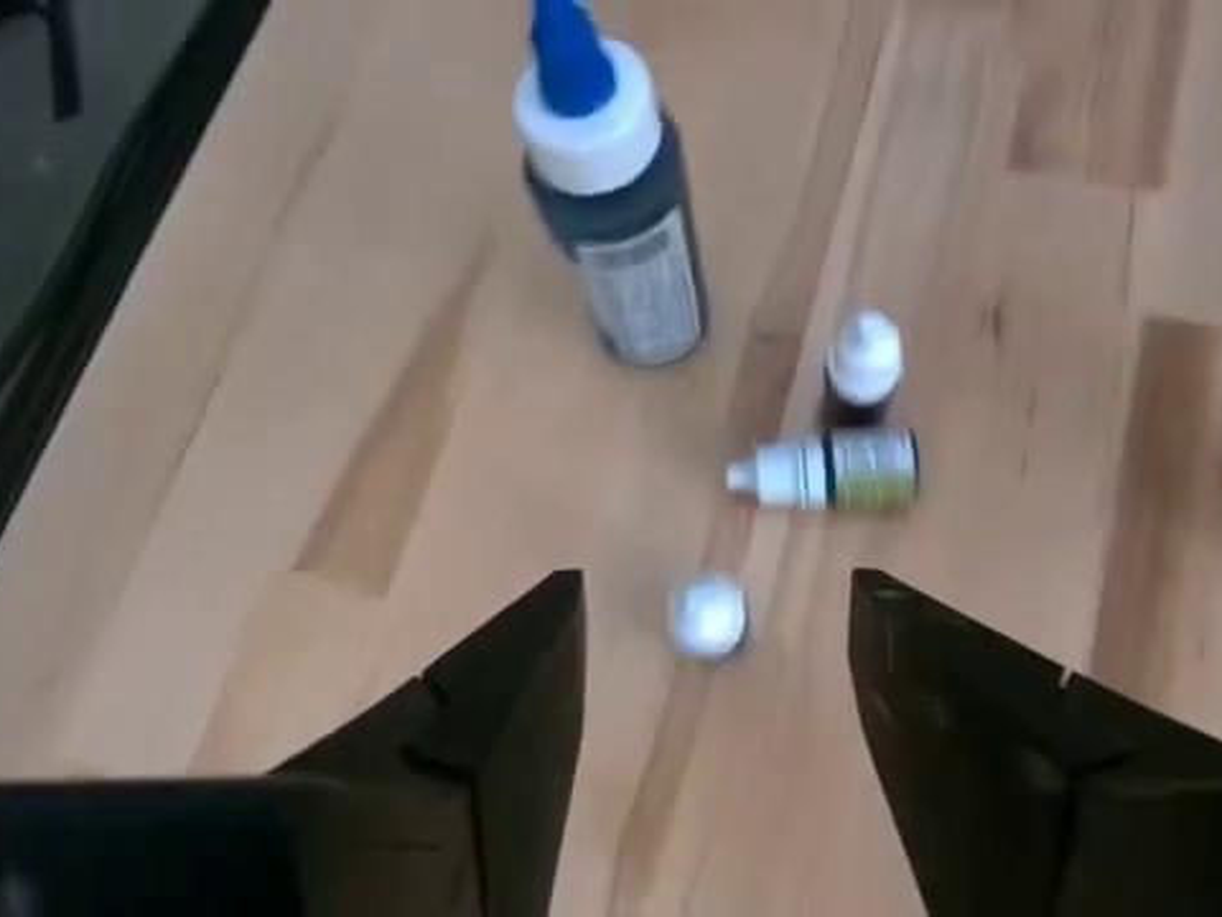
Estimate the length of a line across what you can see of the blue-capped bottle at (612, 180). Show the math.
Physical size ≈ 3.3 cm
Endpoints: (533, 194), (683, 168)
Size in the image = √((683 - 533)² + (194 - 168)²) = 152 px
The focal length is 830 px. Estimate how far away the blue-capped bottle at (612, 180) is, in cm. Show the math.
Depth = focal length × physical size / size in the image = 830 × 3.3 / 152 = 18.0 cm
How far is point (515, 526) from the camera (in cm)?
24.1
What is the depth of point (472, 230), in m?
0.278
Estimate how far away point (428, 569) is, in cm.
24.1
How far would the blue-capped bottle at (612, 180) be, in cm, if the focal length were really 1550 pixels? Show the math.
Depth = focal length × physical size / size in the image = 1550 × 3.3 / 152 = 33.7 cm
